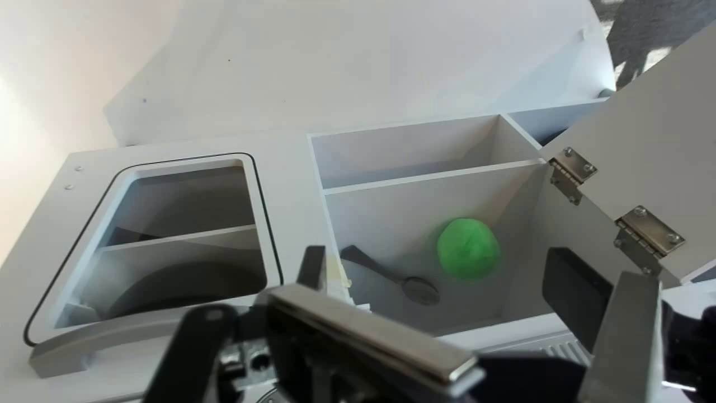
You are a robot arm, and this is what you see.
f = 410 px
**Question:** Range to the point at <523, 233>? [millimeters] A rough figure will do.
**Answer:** 482mm

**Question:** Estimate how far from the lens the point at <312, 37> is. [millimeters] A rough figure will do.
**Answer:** 473mm

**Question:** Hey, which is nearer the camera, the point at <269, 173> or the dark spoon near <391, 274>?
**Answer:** the point at <269, 173>

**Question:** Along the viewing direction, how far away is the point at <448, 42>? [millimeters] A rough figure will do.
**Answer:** 509mm

